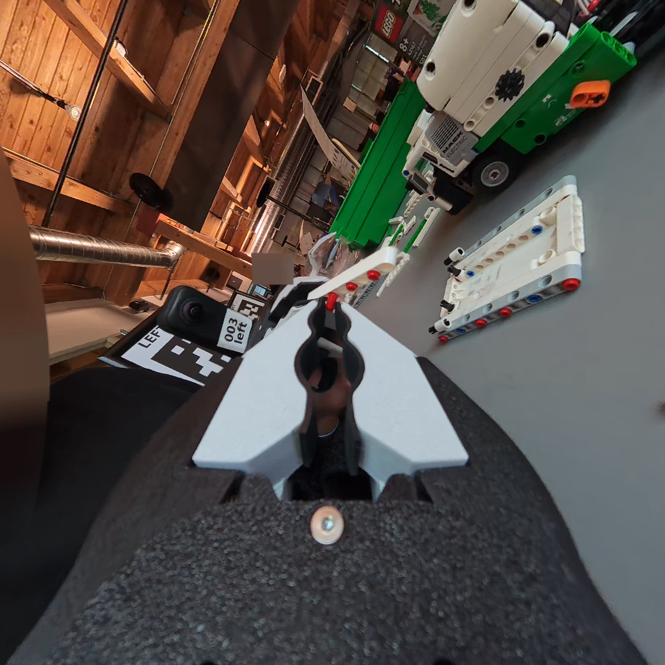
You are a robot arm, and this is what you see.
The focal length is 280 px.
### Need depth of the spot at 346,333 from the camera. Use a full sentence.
The spot at 346,333 has a depth from the camera of 0.107 meters.

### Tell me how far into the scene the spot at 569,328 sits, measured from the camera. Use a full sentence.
The camera depth at the spot at 569,328 is 0.117 meters.

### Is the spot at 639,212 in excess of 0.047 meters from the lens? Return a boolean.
true

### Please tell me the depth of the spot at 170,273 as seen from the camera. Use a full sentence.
Judging by eye, the spot at 170,273 is 4.659 meters from the camera.

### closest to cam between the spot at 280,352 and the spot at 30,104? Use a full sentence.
Depth-wise, of the spot at 280,352 and the spot at 30,104, the nearer is the spot at 280,352.

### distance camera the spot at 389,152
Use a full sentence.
The spot at 389,152 sits 0.522 meters from the camera.

